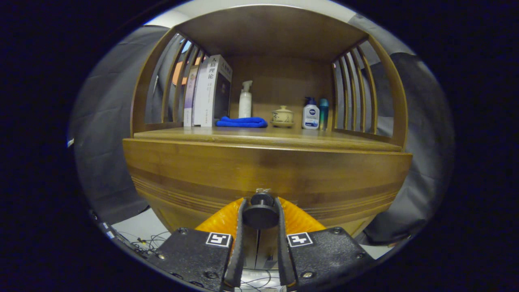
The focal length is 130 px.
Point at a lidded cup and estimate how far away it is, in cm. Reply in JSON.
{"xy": [282, 116], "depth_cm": 39.9}
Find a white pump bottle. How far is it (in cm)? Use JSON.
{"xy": [245, 99], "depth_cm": 42.1}
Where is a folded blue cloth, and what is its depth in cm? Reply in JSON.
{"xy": [241, 122], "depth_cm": 35.0}
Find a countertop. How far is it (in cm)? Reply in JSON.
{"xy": [263, 140], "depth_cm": 15.9}
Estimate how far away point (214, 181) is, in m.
0.156
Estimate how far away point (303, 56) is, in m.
0.383
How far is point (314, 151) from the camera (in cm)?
14.6
